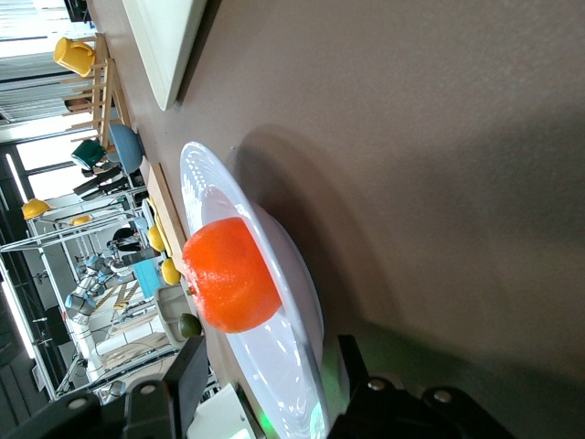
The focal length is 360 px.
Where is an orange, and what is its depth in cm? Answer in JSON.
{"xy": [232, 287], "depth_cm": 19.8}
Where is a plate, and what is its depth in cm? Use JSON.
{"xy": [277, 354], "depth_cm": 27.8}
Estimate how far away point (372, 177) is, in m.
0.129
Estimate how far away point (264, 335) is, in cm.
29.4
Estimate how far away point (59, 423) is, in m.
0.095
